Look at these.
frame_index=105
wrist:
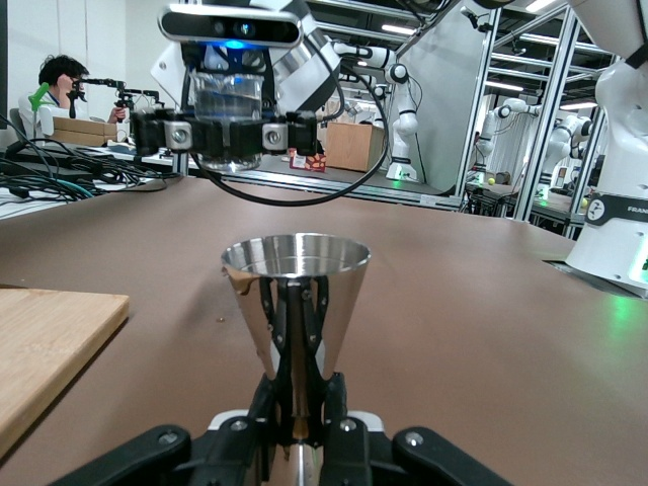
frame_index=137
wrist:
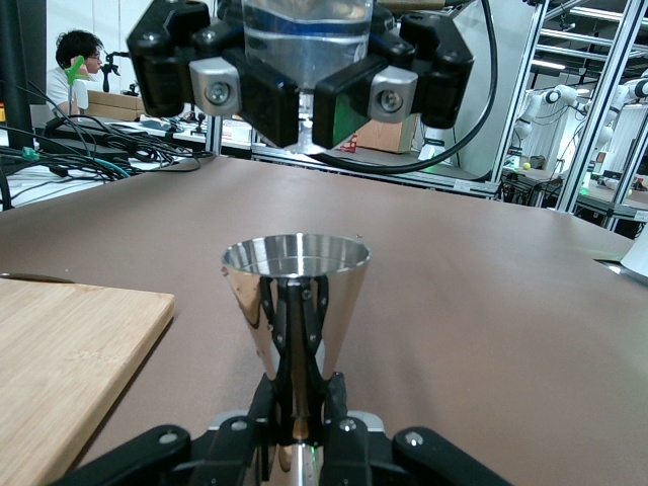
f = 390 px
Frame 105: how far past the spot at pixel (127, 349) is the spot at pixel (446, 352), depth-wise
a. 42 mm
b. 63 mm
b
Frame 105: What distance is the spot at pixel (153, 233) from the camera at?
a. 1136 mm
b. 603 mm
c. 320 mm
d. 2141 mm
b
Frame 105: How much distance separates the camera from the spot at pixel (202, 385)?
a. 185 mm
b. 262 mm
b
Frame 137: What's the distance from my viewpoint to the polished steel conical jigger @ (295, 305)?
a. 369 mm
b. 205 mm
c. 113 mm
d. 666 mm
c
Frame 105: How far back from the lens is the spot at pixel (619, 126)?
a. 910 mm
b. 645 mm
b
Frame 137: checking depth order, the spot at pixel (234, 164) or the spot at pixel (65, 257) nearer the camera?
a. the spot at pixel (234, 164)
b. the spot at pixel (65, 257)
b
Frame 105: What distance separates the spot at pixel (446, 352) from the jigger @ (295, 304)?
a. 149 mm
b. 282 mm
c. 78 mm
b
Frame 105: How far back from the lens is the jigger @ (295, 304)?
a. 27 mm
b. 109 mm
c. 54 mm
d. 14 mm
b
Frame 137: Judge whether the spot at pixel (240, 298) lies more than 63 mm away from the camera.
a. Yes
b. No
a
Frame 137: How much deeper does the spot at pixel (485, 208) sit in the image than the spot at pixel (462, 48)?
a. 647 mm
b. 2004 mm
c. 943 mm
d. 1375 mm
c
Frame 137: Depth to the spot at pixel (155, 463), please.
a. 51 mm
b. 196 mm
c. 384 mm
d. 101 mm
d
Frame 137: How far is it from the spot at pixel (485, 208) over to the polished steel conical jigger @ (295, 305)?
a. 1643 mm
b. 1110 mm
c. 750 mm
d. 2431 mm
b
